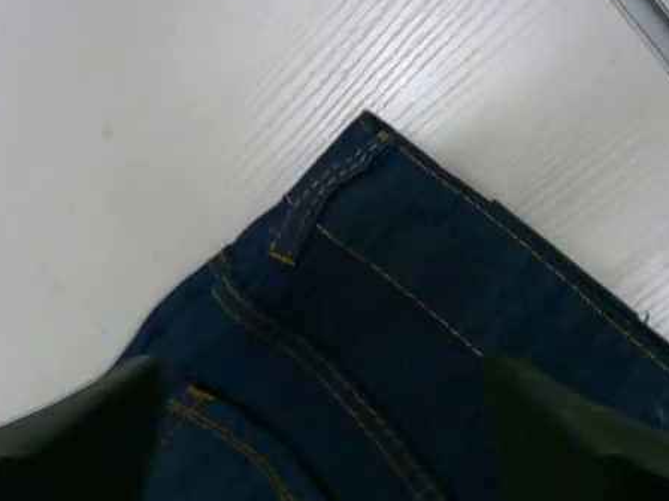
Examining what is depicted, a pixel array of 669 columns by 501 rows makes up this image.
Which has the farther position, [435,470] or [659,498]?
[435,470]

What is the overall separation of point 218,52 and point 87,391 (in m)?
0.140

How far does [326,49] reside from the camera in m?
0.209

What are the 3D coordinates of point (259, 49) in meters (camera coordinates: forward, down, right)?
(0.213, -0.070, -0.026)

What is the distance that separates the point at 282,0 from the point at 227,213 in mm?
78

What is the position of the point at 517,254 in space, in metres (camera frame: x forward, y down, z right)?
(0.204, 0.001, 0.064)

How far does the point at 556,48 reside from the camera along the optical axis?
196mm

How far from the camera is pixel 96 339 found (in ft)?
0.808

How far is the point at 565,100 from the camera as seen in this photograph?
7.83 inches

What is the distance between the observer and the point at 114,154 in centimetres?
22.9

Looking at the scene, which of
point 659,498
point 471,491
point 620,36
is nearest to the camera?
point 659,498

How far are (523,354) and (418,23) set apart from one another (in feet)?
0.394

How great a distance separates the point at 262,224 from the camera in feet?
0.733

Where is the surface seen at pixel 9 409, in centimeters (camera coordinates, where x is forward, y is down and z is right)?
(26.1, 7.1, -14.6)

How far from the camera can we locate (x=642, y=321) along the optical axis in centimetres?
20.4

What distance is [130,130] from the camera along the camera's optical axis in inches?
8.91

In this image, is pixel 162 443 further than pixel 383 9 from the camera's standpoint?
Yes

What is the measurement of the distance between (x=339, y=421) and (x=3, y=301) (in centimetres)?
15.2

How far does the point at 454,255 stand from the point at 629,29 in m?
0.091

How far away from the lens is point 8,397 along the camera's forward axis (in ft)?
0.853

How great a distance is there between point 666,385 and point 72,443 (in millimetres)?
193

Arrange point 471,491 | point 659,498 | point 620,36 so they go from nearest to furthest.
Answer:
point 659,498 → point 620,36 → point 471,491

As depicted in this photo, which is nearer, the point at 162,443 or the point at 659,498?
the point at 659,498
